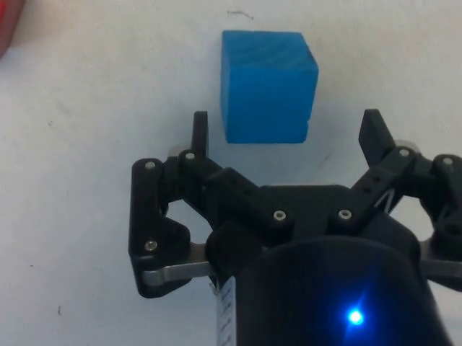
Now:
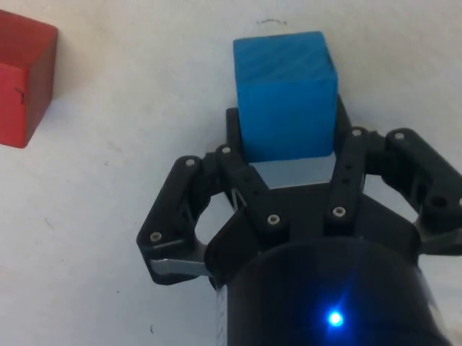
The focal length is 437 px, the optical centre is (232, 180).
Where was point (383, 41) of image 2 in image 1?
[332, 53]
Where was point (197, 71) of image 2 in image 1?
[164, 46]
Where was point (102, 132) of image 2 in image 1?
[54, 90]
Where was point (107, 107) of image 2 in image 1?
[66, 65]
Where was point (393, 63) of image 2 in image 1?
[337, 74]
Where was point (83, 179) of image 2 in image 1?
[21, 136]
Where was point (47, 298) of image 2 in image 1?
out of view
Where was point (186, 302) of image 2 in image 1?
[102, 284]
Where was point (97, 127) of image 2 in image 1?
[50, 84]
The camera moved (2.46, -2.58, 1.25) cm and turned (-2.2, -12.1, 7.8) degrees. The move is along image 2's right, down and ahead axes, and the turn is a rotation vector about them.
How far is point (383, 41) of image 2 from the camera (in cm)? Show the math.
Same point in image 1: (332, 53)
Lens distortion: small
Corrected for the turn = (332, 53) rotated by (2.2, 12.1, -7.8) degrees = (416, 5)
Shift in y = 5 - 41 = -36 px
Pixels from centre = 5 - 180 = -175 px
Depth = (focal length · move down - pixels from centre · move ahead) / shift = (437 · (-2.58) - (-175) · 1.25) / (-36) = (-1127.46 - (-218.75)) / (-36) = -908.71 / (-36) = 25.2 cm
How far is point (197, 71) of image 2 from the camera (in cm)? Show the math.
Same point in image 1: (164, 46)
Lens distortion: small
Corrected for the turn = (164, 46) rotated by (2.2, 12.1, -7.8) degrees = (238, 34)
Shift in x = 238 - 197 = 41 px
Pixels from centre = 238 - 232 = 6 px
Depth = (focal length · move right - pixels from centre · move ahead) / shift = (437 · 2.46 - 6 · 1.25) / 41 = (1075.02 - 7.5) / 41 = 1067.52 / 41 = 26.0 cm
